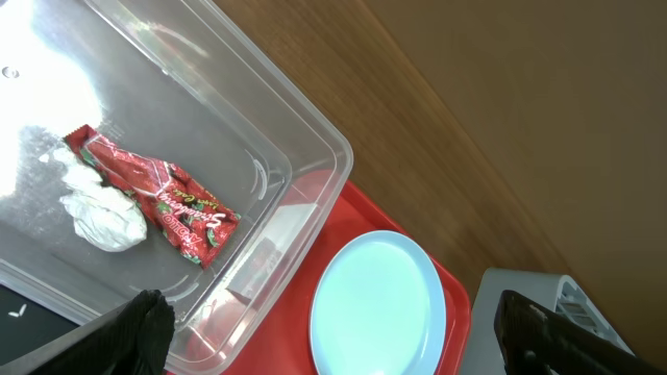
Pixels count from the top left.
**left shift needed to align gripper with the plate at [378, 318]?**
nope

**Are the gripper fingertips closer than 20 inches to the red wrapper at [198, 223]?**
yep

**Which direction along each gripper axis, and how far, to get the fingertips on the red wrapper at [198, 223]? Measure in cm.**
11 centimetres left; 7 centimetres down; 16 centimetres forward

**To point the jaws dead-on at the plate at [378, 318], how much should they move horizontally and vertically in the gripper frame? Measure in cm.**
5 centimetres right; 22 centimetres down

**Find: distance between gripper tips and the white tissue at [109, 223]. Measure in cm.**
20 centimetres

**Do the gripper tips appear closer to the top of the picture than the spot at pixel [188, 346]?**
yep

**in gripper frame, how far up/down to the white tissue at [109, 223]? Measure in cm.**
5 centimetres down

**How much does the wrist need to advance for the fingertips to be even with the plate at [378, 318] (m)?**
0.20 metres

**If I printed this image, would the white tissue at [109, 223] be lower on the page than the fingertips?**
nope

